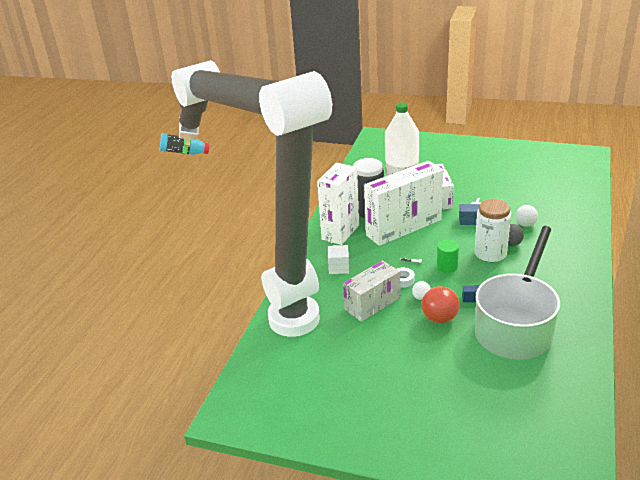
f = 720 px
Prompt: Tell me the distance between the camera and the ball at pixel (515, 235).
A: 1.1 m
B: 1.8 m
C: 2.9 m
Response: B

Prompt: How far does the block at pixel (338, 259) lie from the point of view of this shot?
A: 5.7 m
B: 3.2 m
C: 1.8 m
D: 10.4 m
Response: C

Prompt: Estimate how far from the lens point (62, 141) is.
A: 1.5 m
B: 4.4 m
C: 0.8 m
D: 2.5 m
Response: B

